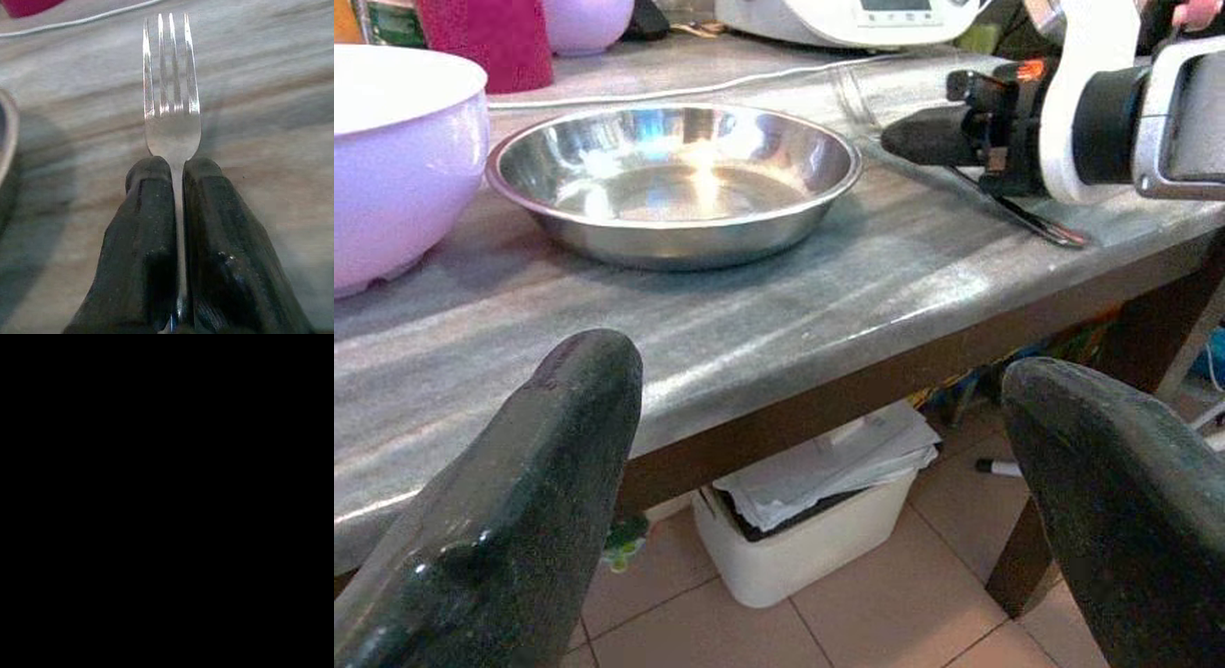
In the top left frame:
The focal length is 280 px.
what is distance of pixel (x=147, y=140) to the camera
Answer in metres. 0.129 metres.
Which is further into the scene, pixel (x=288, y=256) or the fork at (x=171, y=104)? The fork at (x=171, y=104).
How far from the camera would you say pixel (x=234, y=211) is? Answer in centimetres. 7.2 centimetres.
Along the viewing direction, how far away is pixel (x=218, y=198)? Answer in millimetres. 75 millimetres.
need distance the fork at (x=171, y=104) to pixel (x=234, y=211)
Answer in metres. 0.081 metres.
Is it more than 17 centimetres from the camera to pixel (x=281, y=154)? Nope.
